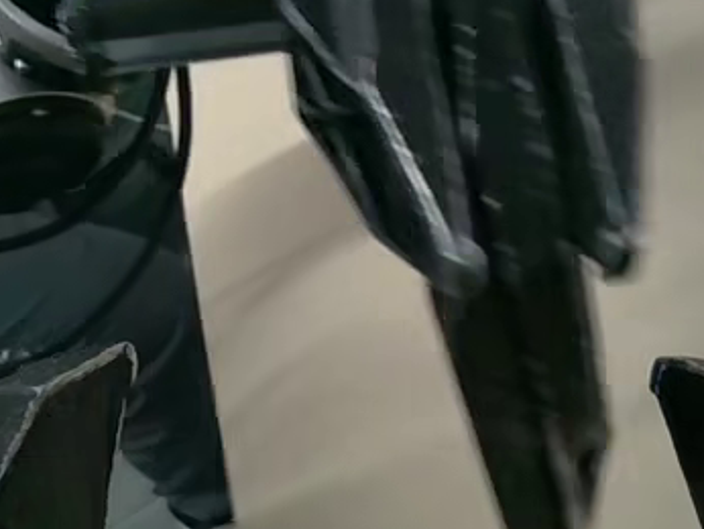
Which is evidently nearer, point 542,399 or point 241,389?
point 542,399

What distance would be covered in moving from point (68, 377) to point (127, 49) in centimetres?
8.8

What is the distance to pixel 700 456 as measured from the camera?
0.091m

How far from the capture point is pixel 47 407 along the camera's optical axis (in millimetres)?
76

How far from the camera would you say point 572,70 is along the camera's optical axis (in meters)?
0.079

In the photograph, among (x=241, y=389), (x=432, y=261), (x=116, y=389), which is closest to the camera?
(x=432, y=261)

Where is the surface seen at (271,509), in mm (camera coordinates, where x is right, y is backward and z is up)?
(-29, -284, -89)

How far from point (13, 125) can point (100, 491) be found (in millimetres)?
228

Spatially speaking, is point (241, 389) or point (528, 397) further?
point (241, 389)

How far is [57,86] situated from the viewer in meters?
0.284

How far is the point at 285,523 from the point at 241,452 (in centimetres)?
3.9

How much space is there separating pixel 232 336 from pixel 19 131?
0.119 metres

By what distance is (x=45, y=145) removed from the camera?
0.979 ft

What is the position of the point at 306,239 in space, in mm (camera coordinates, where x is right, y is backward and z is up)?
(-20, -353, 10)

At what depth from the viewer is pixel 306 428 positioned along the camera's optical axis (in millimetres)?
298

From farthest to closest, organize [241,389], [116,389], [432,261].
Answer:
1. [241,389]
2. [116,389]
3. [432,261]

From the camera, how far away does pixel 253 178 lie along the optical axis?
393 mm

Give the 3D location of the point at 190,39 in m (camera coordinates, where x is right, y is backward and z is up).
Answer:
(-0.031, -0.152, 0.043)

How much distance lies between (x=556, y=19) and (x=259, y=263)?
0.932 ft

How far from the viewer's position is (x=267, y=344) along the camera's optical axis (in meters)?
0.330

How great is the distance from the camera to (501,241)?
0.258ft

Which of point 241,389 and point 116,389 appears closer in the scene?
point 116,389
